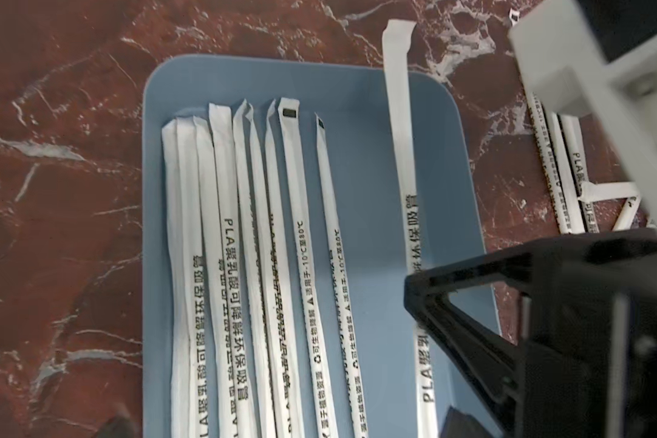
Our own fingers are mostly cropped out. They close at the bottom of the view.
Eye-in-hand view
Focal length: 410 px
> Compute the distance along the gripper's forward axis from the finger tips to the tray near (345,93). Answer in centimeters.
about 19.5 cm
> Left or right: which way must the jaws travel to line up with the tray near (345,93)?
right
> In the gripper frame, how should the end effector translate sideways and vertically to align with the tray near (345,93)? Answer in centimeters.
3.5 cm to the right, then 2.9 cm up
